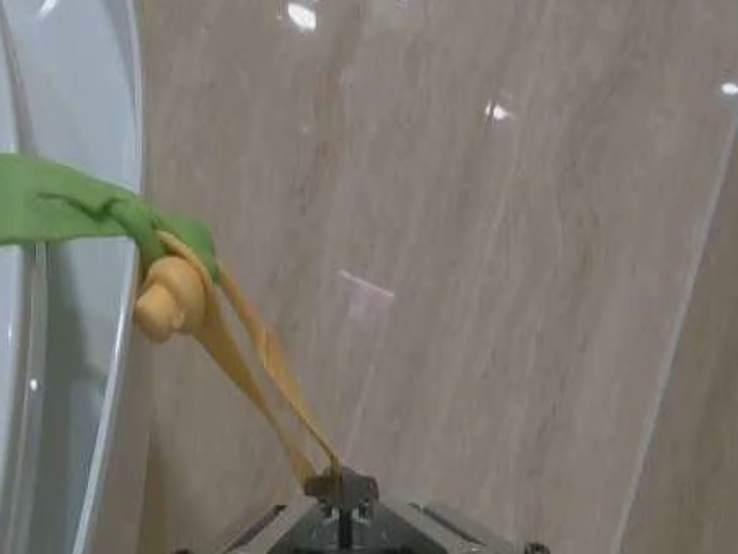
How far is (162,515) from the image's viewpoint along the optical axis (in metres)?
0.457

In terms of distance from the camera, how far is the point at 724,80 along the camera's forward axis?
1.849 ft

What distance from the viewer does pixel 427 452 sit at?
0.523 m

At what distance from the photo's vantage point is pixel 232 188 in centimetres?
51.5

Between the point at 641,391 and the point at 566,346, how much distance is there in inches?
3.21

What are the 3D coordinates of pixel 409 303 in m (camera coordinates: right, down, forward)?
(0.039, 0.021, 0.528)

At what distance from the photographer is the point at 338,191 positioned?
20.75 inches

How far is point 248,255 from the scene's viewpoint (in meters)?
0.513

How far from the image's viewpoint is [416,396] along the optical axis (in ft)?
1.720

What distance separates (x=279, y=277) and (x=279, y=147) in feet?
0.318

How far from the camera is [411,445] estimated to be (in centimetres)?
52.2

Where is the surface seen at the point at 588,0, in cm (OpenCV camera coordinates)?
(21.7, -20.5, 55.9)

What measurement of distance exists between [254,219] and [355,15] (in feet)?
0.600

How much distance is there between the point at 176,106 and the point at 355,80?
17.8 centimetres

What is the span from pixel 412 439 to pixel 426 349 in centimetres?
6.8

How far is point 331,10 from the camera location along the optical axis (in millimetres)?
539

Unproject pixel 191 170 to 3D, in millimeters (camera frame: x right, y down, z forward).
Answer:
(-175, -78, 509)

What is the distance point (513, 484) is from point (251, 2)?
0.447 m
